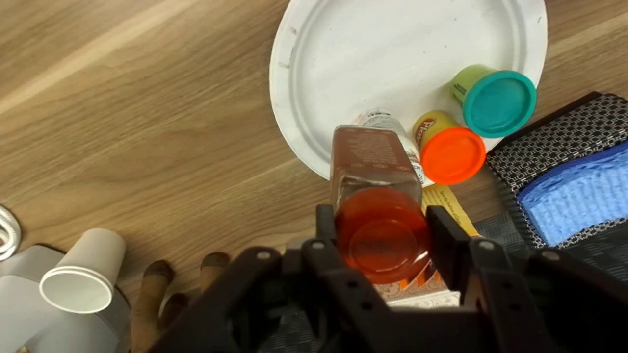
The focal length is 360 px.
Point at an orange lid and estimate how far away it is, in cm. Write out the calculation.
Position in the image: (454, 150)
Edge pixels: (424, 169), (483, 142)
Size in the image = √((483 − 424)² + (169 − 142)²) = 65 px
Real size ≈ 5.0 cm
Depth = focal length × real size / size in the image = 360 × 5.0 / 65 = 27.7 cm
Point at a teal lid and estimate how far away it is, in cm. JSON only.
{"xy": [500, 101], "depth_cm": 26.9}
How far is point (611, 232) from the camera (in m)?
0.332
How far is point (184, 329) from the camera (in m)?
0.086
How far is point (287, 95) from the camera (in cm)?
28.7
